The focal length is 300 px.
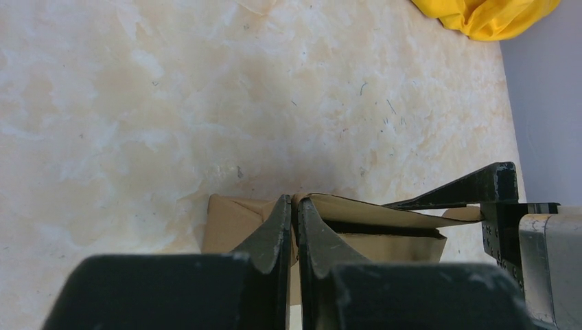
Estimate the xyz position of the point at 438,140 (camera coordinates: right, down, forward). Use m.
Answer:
(0.215, -0.037, 0.444)

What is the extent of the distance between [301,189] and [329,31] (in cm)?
17.9

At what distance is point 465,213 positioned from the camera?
242 millimetres

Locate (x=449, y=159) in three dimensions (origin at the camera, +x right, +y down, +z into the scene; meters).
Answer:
(0.240, -0.008, 0.460)

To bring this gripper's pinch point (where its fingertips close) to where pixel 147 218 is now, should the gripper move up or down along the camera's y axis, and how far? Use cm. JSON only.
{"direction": "down", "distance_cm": 2.1}

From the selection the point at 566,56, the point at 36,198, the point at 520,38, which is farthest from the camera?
the point at 520,38

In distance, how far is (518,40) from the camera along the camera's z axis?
0.612 m

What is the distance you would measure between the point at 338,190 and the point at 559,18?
1.958 ft

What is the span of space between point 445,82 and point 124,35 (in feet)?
1.439

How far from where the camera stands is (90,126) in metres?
0.204

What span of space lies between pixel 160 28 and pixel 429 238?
272 mm

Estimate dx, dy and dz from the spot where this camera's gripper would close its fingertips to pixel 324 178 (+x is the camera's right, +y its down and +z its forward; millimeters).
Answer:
(30, -5, 169)

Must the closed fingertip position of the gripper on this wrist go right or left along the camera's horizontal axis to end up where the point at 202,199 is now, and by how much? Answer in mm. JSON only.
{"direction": "left", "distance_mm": 77}

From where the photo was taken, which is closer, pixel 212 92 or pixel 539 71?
pixel 212 92

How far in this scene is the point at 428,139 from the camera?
429 mm

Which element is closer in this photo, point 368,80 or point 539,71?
point 368,80

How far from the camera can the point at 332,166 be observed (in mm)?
326

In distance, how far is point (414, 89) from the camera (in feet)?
1.367

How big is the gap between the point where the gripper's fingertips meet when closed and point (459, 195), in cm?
11.8

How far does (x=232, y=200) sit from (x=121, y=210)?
80 mm

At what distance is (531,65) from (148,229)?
0.758 meters

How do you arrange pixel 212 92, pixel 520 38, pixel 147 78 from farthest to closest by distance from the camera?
pixel 520 38, pixel 212 92, pixel 147 78

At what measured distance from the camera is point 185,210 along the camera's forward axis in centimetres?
23.7

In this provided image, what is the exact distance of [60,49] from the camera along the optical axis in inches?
7.74

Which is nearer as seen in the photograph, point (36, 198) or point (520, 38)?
point (36, 198)

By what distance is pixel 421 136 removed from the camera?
42.1 centimetres

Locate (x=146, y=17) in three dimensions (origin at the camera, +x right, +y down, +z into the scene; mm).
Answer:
(-115, -114, 227)
